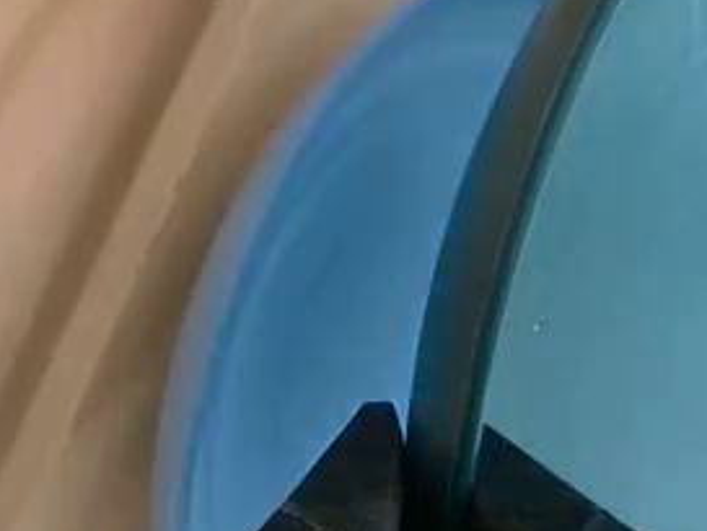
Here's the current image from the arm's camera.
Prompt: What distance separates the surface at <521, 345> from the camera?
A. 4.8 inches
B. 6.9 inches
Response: A

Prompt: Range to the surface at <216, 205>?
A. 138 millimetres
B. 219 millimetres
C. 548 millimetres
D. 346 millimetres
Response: A

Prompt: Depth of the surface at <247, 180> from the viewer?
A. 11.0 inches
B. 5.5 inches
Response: B

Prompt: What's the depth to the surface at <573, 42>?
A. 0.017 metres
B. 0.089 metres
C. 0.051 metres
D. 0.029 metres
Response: B

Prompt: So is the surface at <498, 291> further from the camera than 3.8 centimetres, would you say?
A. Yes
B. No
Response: A

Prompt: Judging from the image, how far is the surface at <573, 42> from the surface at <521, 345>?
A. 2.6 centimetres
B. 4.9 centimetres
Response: B

